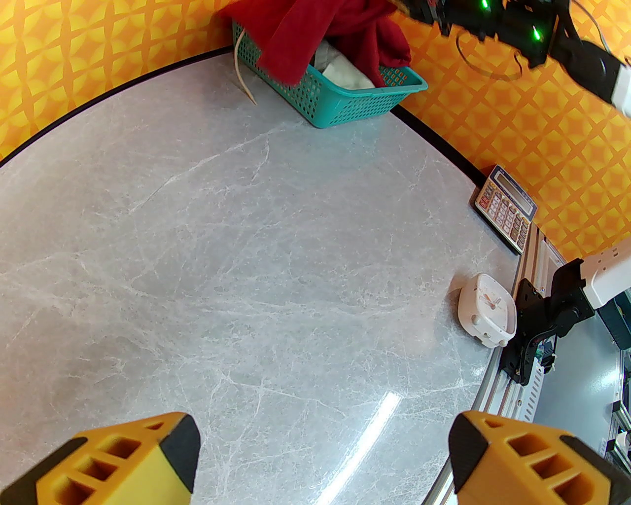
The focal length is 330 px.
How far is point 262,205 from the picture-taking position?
1.282 feet

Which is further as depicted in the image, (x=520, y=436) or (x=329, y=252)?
(x=329, y=252)

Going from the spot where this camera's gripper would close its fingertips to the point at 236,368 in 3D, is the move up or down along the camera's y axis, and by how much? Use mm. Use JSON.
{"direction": "down", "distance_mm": 52}

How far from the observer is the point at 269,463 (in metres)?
0.261

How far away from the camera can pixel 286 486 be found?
0.255 meters

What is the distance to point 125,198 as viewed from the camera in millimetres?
330

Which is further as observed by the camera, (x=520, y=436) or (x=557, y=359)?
(x=557, y=359)

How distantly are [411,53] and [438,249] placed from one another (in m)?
0.434

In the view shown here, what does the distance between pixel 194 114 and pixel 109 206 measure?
19.8 cm

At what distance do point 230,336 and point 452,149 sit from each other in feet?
1.974

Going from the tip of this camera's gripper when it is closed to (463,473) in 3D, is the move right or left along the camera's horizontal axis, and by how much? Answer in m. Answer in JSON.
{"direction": "right", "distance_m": 0.048}

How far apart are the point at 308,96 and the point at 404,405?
0.445m

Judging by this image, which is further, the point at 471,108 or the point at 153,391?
the point at 471,108

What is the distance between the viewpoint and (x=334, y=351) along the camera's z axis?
1.105 feet

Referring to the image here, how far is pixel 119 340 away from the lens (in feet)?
0.863

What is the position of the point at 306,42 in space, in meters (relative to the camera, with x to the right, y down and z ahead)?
(-0.012, -0.303, 0.372)

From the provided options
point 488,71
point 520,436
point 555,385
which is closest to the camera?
point 520,436

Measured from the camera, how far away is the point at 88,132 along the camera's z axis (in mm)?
347

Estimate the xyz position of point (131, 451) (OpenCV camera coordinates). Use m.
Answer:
(-0.052, 0.053, 0.070)

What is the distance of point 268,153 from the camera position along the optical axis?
0.436m

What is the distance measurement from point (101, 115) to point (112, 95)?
66 millimetres

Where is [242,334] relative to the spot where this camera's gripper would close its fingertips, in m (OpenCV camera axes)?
(-0.066, 0.022, 0.221)

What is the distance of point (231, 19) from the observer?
1.645ft

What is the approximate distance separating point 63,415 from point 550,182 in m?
0.870

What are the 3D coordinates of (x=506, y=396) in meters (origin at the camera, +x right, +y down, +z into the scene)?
(0.275, 0.190, 0.387)

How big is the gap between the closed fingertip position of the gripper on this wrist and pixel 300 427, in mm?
225

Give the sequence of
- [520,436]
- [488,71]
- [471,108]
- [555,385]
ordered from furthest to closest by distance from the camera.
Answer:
[471,108] → [488,71] → [555,385] → [520,436]
